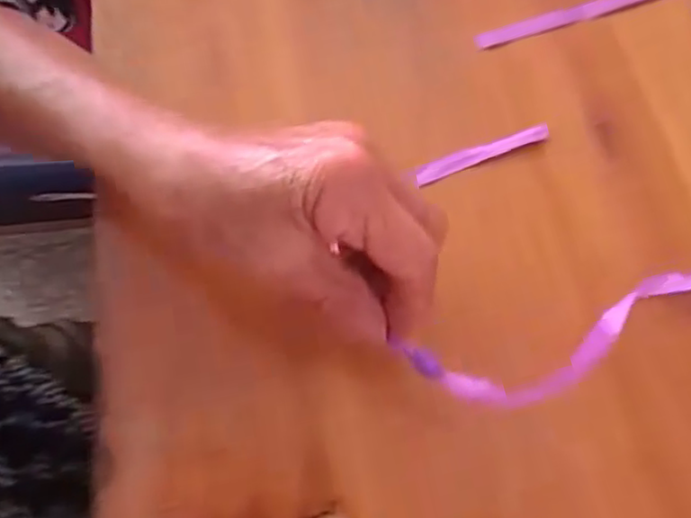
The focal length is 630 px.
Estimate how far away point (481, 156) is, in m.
0.327
